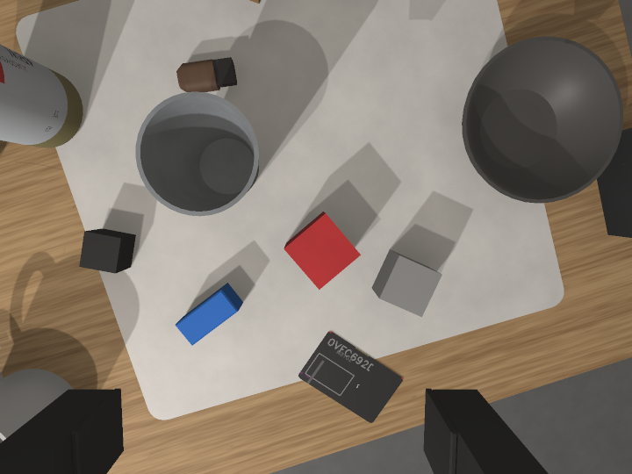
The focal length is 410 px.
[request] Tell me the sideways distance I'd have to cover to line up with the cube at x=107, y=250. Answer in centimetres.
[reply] Should be 16.0 centimetres left.
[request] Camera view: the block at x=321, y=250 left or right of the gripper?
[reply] For the block at x=321, y=250, it's right.
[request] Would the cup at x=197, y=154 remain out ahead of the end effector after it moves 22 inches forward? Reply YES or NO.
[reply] NO.
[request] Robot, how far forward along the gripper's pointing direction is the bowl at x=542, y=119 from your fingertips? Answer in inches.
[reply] 10.5 inches.
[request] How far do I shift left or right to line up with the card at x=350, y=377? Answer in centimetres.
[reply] 4.6 centimetres right, more or less.
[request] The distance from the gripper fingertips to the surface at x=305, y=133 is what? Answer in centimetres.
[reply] 29.0 centimetres.
